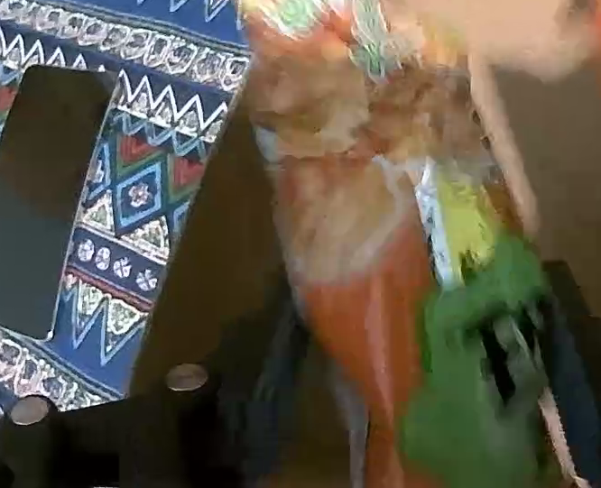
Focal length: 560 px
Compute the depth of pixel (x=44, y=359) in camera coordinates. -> ~27.6 centimeters
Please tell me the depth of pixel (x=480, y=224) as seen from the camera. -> ~8.4 centimeters
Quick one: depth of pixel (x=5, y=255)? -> ~29.0 centimeters
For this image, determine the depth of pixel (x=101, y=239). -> ~28.7 centimeters
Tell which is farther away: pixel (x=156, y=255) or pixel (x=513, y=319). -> pixel (x=156, y=255)
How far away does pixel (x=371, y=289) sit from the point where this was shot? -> ~8.1 centimeters
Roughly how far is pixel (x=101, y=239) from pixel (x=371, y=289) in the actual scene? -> ~23.7 centimeters
